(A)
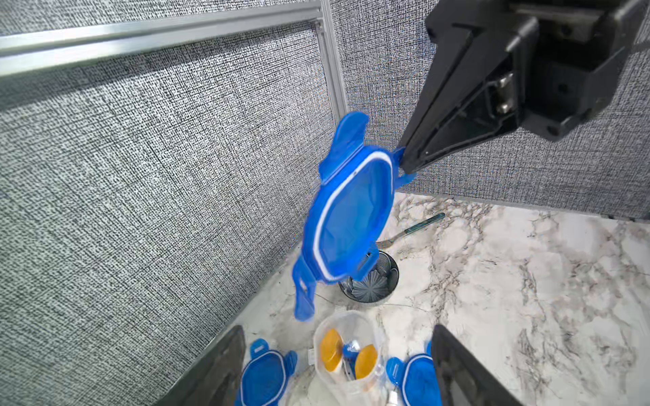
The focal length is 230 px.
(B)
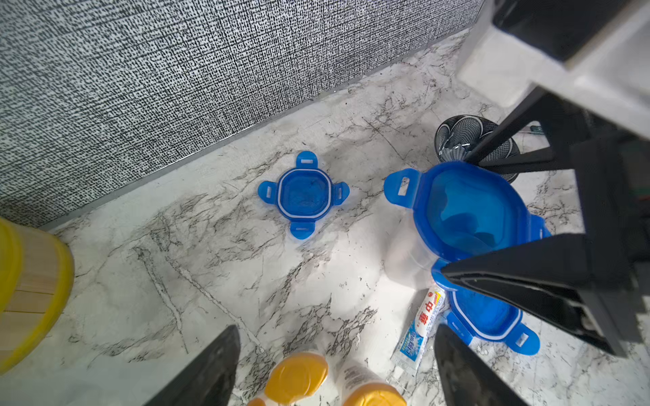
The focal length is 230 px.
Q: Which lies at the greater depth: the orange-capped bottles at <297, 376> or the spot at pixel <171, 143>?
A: The spot at pixel <171, 143>
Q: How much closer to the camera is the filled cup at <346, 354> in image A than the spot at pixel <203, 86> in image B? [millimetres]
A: 67 mm
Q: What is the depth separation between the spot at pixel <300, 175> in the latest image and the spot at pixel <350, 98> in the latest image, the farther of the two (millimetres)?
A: Around 69 mm
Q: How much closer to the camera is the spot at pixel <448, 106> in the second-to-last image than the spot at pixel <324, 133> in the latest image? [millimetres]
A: 239 mm
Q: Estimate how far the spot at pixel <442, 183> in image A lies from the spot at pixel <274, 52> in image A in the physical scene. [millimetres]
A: Around 553 mm
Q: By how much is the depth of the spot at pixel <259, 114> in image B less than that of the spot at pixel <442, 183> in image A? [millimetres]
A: 299 mm
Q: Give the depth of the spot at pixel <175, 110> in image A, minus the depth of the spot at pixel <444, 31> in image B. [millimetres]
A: -121 mm
